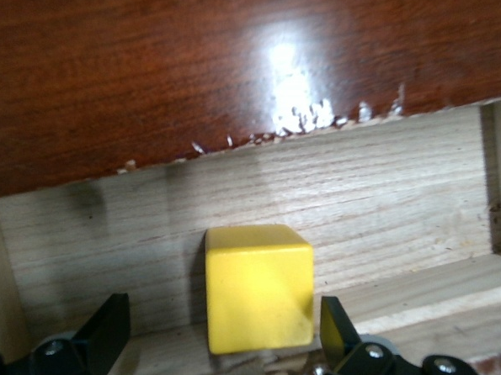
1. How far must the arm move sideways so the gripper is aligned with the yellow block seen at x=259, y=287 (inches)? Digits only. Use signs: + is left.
-0.6
